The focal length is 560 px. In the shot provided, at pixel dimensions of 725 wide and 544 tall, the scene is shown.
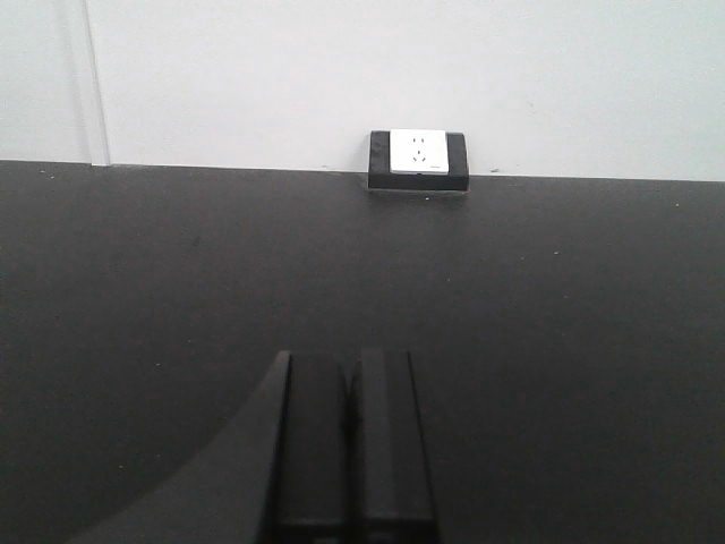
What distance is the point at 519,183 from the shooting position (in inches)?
33.88

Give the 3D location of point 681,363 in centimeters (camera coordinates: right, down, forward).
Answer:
(25.4, 8.7, 43.3)

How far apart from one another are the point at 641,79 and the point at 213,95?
633mm

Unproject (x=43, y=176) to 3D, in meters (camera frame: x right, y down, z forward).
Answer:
(-0.454, -0.110, 0.836)

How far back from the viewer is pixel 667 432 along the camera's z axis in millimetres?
363

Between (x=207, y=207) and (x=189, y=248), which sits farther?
(x=207, y=207)

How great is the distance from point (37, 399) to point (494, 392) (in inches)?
12.20

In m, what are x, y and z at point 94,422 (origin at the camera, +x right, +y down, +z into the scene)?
(-0.161, 0.109, 0.358)

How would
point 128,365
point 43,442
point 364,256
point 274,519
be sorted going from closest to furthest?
point 274,519 → point 43,442 → point 128,365 → point 364,256

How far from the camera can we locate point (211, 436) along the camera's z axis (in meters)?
0.349

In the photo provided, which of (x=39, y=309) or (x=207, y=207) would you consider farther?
(x=207, y=207)

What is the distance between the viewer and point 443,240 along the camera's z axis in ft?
2.116

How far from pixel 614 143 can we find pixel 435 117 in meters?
0.277

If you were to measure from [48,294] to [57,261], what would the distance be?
0.072 m

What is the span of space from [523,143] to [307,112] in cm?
33.8

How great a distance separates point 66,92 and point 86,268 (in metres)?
0.420

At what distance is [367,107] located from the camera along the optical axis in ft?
2.807

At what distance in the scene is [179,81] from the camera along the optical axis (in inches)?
33.17

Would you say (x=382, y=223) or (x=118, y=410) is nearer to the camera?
(x=118, y=410)

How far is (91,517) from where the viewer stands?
29.4cm

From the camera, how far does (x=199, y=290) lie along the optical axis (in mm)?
522

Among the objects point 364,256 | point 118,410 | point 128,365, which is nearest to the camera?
point 118,410

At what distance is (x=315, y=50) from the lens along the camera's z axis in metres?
0.822
